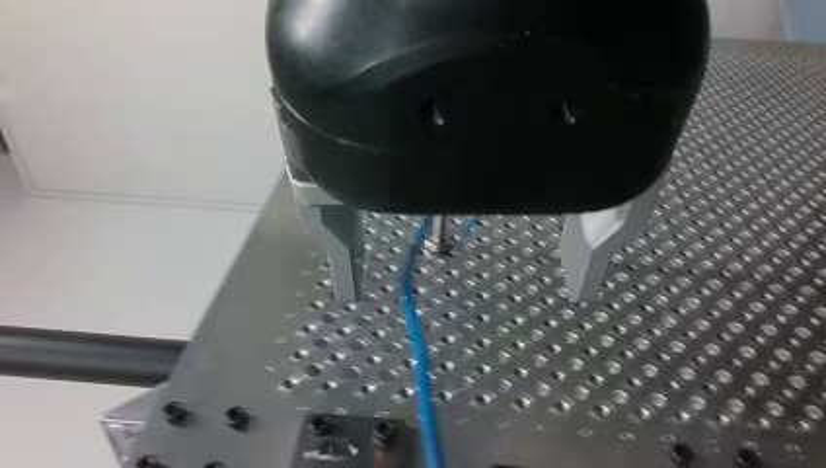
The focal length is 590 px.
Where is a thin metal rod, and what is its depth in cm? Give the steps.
Position in the image: (53, 355)
Opposite edges: (88, 380), (92, 333)
Apparent size = √((92 - 88)² + (380 - 333)²) = 47 px
Real size ≈ 2.8 cm
Depth = focal length × real size / apparent size = 590 × 2.8 / 47 = 35.1 cm
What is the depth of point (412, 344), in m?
0.332
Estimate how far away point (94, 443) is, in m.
1.106
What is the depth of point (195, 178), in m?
1.588
